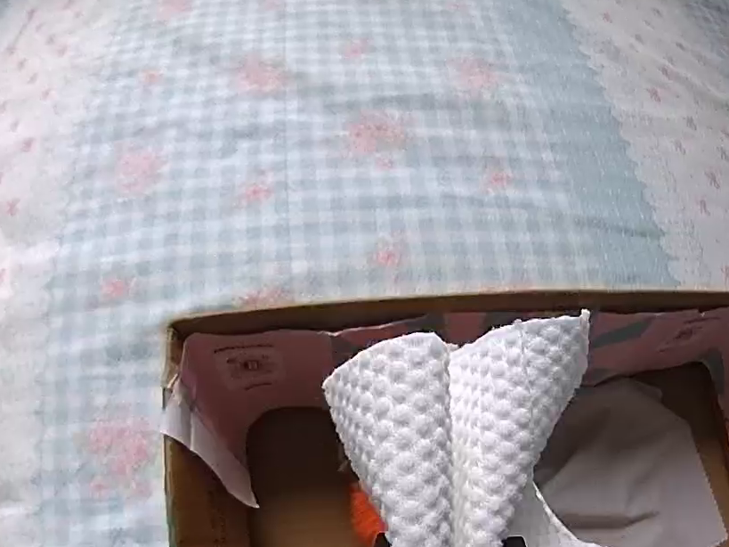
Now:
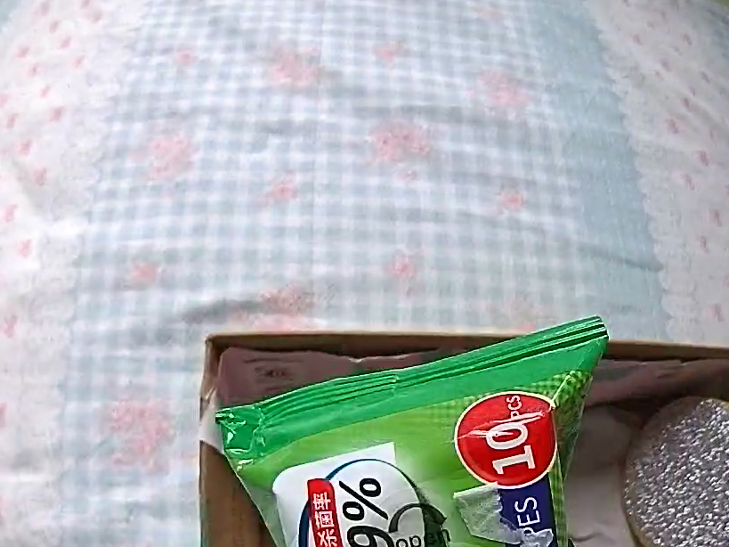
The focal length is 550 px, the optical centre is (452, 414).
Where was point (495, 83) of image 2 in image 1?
[466, 68]
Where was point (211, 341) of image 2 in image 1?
[172, 328]
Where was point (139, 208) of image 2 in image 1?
[110, 225]
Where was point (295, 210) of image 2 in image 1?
[270, 209]
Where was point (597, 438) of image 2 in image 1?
[623, 415]
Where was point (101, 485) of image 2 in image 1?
[83, 513]
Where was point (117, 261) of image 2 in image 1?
[90, 279]
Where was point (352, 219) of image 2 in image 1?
[329, 212]
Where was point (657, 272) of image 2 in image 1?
[659, 238]
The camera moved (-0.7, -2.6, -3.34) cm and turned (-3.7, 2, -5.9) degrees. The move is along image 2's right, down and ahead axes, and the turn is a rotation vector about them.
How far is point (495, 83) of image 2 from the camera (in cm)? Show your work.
Match in image 1: (466, 68)
Lens distortion: too large to triangulate
Estimated depth ~ 39.3 cm
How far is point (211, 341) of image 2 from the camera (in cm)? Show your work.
Match in image 1: (172, 328)
Lens distortion: too large to triangulate
Estimated depth ~ 22.1 cm
